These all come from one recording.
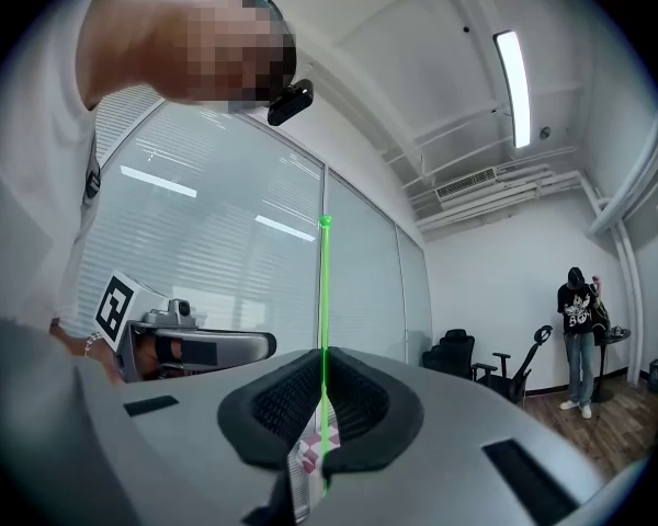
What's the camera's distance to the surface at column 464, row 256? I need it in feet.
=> about 7.1 feet
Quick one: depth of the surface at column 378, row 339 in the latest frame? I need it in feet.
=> about 3.7 feet
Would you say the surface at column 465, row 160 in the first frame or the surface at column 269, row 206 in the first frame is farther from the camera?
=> the surface at column 465, row 160 in the first frame
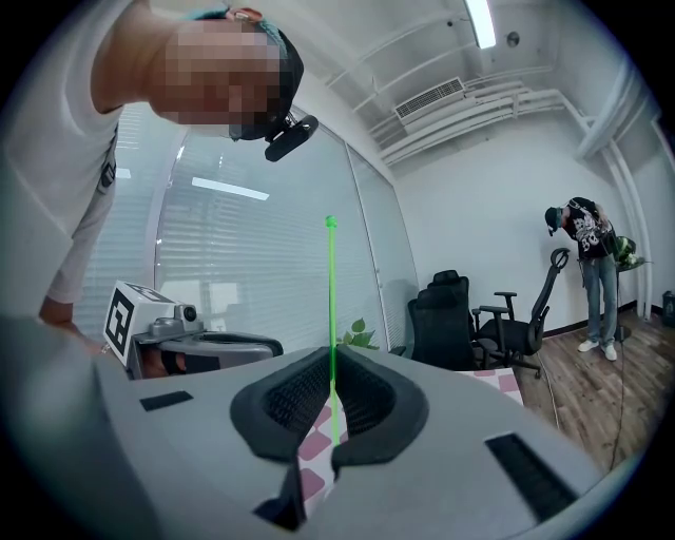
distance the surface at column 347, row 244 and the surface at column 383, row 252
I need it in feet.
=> about 1.4 feet
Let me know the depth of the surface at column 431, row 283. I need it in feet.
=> about 5.6 feet
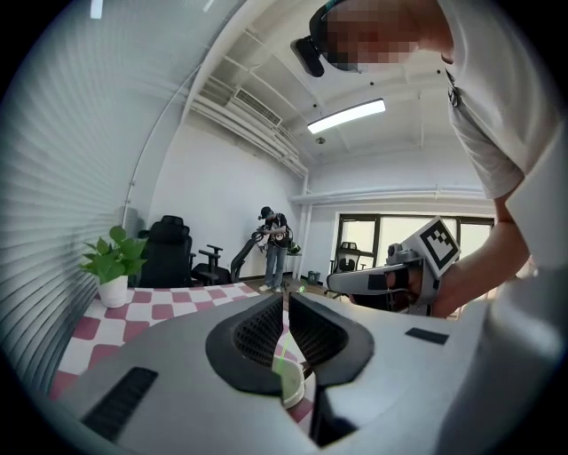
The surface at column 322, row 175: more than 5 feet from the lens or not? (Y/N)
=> Y
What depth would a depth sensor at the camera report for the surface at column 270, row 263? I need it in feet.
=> about 7.2 feet
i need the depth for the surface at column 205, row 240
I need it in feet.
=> about 6.3 feet
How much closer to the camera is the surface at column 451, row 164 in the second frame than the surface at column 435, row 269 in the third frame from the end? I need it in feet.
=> 2.6 feet
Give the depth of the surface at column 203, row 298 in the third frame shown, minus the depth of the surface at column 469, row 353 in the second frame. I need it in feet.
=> -1.5 feet
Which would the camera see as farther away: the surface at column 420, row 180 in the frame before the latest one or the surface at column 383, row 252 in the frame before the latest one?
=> the surface at column 420, row 180 in the frame before the latest one
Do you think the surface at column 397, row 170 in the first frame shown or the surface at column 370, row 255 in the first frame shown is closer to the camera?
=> the surface at column 370, row 255 in the first frame shown
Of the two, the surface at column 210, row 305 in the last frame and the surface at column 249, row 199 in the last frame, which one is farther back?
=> the surface at column 249, row 199 in the last frame
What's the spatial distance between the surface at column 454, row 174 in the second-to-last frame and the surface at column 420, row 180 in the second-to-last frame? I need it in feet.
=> about 1.6 feet
